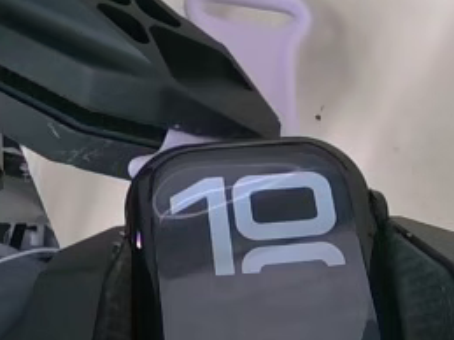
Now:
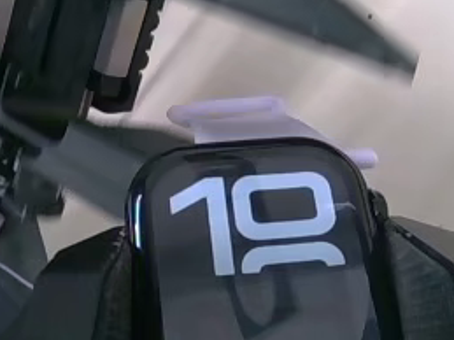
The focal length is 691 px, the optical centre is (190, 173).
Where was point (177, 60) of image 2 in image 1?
hidden
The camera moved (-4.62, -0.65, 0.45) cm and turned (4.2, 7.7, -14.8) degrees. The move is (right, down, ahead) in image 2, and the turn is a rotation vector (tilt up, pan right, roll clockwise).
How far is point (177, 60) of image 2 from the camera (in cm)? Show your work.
Match in image 1: hidden, so can't triangulate
Depth: about 30.6 cm
